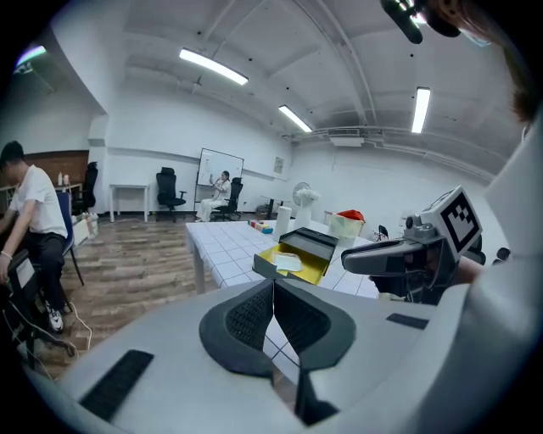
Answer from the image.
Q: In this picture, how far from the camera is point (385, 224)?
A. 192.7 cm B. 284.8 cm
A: B
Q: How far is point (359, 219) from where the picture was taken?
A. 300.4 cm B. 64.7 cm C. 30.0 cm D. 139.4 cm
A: B
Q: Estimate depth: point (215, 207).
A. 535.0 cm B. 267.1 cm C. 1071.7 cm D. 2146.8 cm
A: B
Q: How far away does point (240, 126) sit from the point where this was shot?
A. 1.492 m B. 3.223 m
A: B
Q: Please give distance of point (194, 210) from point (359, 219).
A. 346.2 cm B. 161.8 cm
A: A
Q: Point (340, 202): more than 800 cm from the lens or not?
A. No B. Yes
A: A
